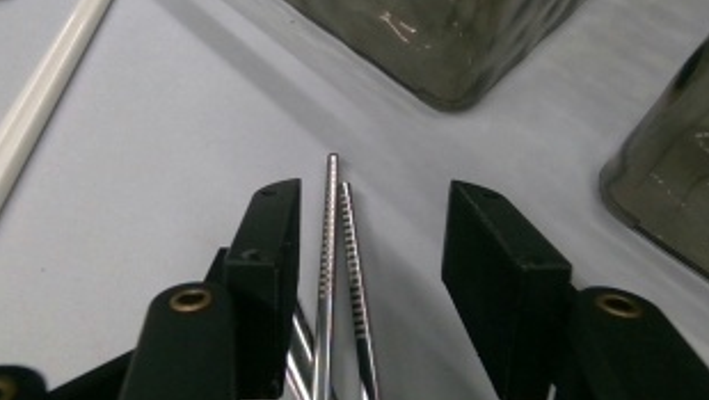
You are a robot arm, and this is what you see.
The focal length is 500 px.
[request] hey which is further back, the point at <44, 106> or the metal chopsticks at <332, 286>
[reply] The point at <44, 106>
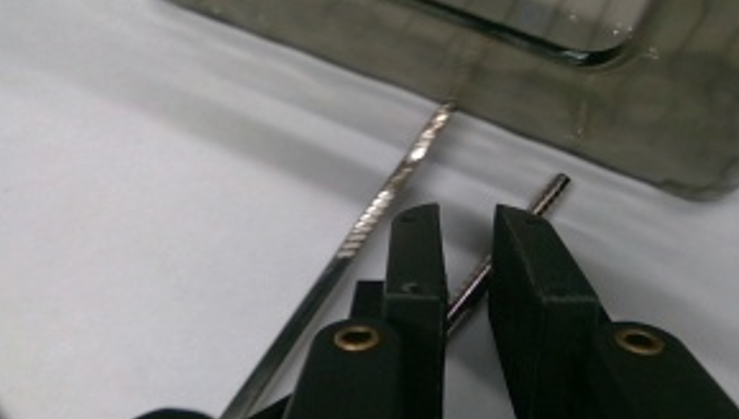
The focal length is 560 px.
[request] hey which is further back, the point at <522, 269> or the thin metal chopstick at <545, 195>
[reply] The thin metal chopstick at <545, 195>
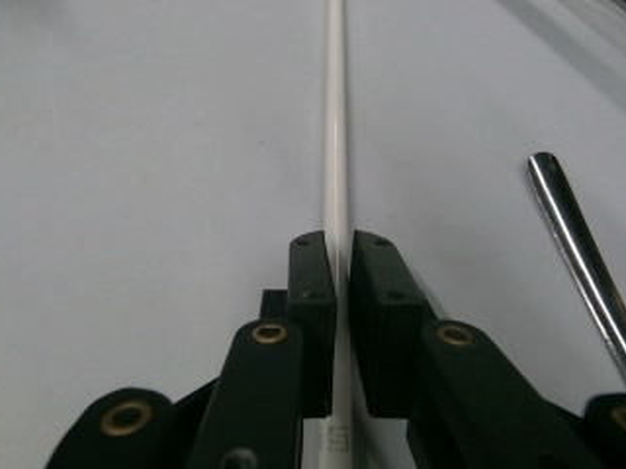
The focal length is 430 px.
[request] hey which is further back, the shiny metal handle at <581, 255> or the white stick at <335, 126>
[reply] The white stick
